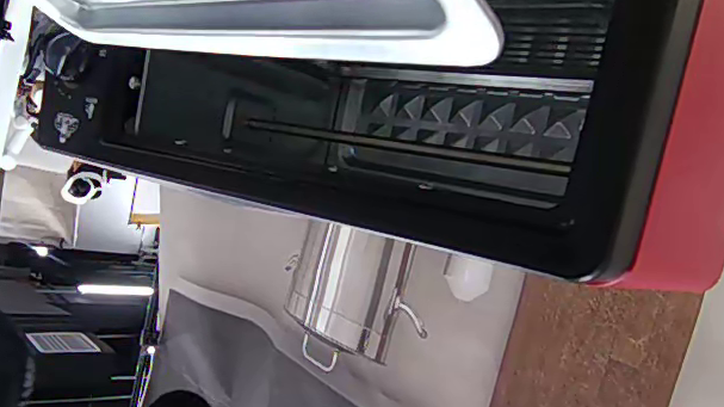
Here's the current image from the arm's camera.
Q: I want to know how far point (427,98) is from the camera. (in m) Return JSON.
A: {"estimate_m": 0.418}
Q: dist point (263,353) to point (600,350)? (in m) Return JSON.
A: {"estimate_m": 0.446}
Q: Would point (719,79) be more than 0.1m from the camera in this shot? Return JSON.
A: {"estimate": true}
